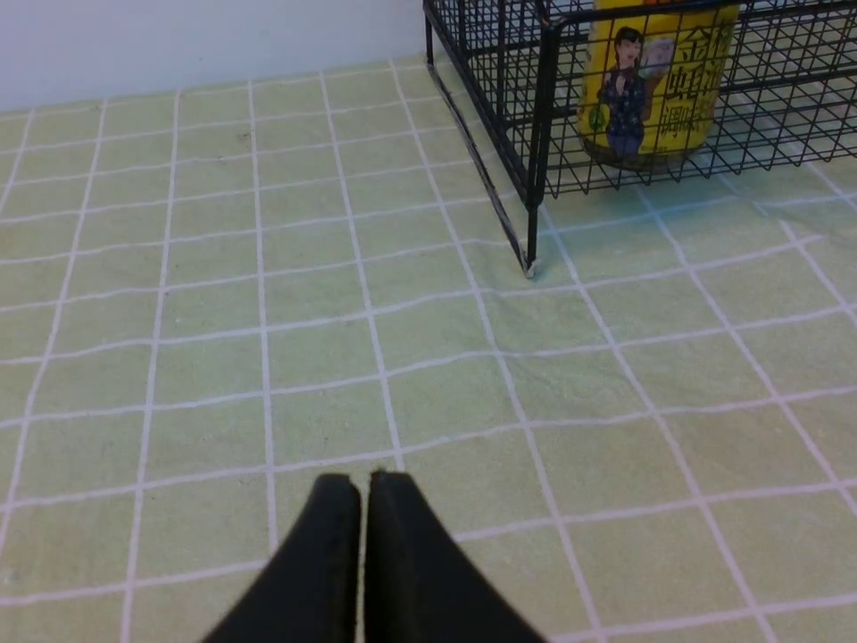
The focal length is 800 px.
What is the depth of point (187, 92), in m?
0.541
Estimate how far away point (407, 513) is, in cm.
9.9
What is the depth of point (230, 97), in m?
0.531
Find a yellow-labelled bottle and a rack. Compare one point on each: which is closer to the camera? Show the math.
Yellow-labelled bottle: pixel (661, 52), depth ≈ 31.6 cm
Rack: pixel (776, 101), depth ≈ 46.8 cm
Depths: 31.6 < 46.8
Closer to the camera: yellow-labelled bottle
